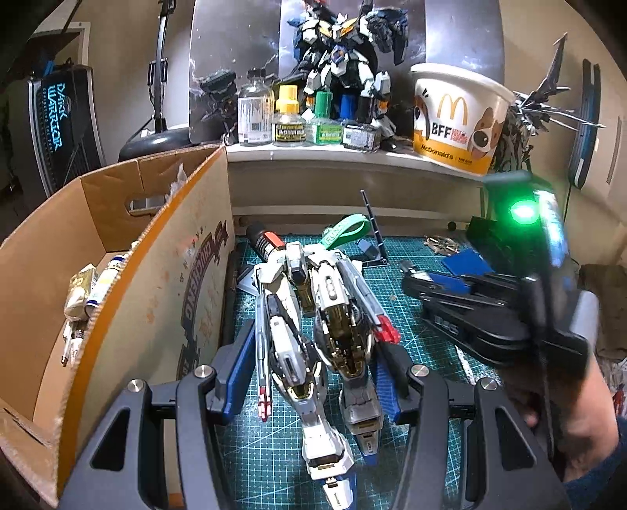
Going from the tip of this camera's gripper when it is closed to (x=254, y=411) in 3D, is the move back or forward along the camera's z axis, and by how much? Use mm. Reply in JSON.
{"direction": "forward", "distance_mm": 43}

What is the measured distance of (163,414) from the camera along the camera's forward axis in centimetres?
6.1

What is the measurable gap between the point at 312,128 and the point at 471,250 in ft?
1.06

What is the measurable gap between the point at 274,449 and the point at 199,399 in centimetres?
13.7

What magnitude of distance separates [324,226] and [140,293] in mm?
345

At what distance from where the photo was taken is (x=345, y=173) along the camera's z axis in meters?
0.41

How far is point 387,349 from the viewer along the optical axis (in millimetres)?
89

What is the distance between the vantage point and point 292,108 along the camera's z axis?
0.26m

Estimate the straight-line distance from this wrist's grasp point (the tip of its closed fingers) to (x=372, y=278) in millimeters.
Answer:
200

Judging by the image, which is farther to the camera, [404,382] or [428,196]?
[428,196]

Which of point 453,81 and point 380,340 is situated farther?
point 453,81

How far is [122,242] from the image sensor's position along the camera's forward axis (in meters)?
0.32

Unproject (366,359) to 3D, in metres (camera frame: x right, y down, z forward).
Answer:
(0.023, 0.042, 0.098)

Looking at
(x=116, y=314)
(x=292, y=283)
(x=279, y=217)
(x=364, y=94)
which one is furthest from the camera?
(x=279, y=217)

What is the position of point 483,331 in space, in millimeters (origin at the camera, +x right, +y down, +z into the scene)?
(102, 41, 115)

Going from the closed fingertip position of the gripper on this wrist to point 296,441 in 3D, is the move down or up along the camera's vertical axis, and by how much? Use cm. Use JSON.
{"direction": "down", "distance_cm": 10.7}

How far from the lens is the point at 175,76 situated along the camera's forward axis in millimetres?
314

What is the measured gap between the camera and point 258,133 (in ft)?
0.92

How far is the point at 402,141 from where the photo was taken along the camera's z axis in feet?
1.06

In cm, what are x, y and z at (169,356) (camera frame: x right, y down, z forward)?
(-8.0, 5.2, 11.1)

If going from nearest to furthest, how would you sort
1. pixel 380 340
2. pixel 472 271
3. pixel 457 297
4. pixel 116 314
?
pixel 116 314, pixel 380 340, pixel 457 297, pixel 472 271

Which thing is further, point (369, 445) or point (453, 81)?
point (453, 81)

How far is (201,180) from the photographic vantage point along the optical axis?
179mm

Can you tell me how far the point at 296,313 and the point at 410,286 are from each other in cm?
14.9

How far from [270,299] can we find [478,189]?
1.812 ft

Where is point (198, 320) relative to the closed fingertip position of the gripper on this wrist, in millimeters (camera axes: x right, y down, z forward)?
(-88, 9, 37)

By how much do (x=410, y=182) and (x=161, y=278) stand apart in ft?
1.45
